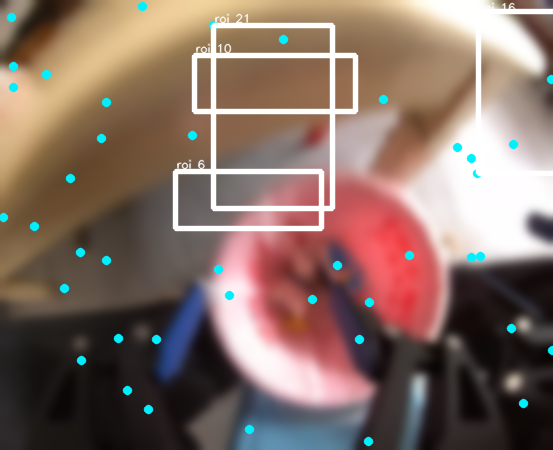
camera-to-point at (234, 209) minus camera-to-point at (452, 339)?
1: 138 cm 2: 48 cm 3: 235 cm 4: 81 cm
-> 2
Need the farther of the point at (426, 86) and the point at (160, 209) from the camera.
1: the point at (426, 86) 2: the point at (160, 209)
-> 2
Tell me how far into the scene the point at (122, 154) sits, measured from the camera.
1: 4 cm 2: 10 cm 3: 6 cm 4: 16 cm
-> 2
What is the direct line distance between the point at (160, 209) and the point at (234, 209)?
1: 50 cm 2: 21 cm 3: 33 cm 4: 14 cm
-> 2
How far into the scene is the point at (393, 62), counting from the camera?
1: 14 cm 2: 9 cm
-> 2
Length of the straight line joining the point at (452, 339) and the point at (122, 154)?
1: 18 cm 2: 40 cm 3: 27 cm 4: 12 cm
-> 1
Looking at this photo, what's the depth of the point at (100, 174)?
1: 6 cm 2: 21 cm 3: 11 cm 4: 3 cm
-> 3
